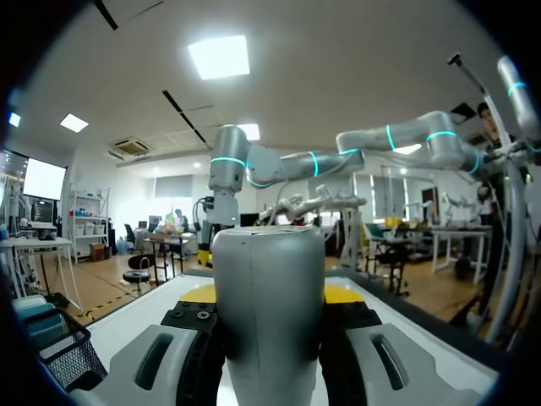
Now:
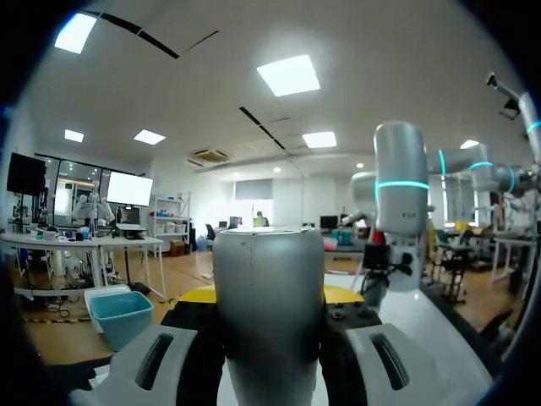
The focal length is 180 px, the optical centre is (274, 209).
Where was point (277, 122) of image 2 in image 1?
[199, 110]
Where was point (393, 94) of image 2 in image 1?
[329, 87]
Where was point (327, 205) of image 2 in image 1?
[247, 203]
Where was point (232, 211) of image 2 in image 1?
[152, 209]
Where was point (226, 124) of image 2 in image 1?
[147, 111]
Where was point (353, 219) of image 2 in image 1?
[275, 216]
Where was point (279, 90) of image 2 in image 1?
[206, 73]
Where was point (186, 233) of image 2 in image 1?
[105, 235]
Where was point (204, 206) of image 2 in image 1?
[123, 204]
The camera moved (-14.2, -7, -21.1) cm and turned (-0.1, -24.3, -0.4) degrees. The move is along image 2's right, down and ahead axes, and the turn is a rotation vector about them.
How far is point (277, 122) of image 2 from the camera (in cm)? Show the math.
In image 1: (199, 110)
Lens distortion: too large to triangulate
Depth by eye ≈ 276.4 cm
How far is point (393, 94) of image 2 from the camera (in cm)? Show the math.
In image 1: (329, 87)
Lens distortion: too large to triangulate
Depth by eye ≈ 162.1 cm
